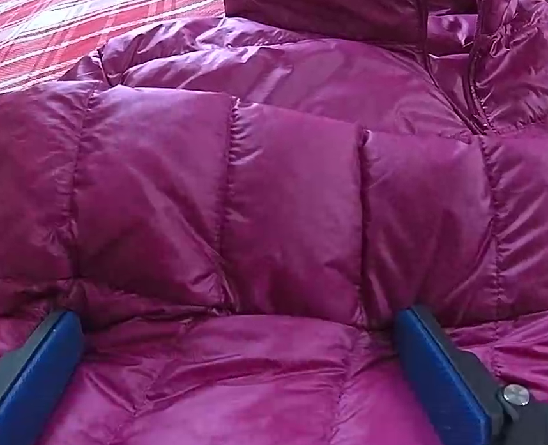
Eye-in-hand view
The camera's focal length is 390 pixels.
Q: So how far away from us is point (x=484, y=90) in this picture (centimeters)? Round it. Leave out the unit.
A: 17
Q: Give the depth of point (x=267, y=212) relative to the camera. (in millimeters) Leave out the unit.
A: 111
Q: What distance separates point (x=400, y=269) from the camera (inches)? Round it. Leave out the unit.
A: 4
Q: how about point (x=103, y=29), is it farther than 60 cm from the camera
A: No.
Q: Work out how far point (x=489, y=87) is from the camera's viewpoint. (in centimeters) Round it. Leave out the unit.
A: 16
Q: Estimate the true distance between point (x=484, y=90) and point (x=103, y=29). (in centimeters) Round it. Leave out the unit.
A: 28
